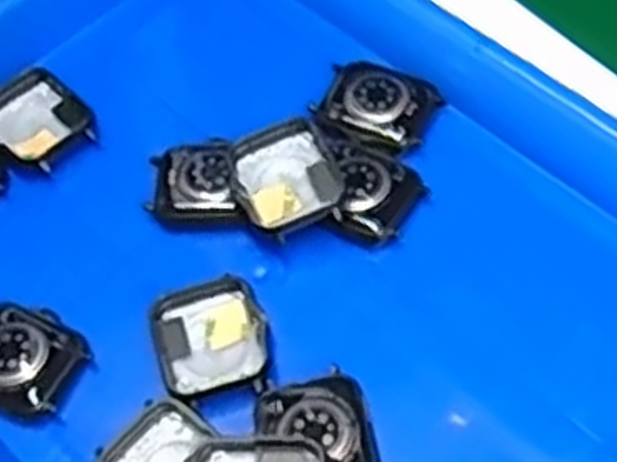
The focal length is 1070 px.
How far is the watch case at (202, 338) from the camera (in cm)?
37.1
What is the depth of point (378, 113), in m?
0.417
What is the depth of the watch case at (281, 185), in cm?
39.4
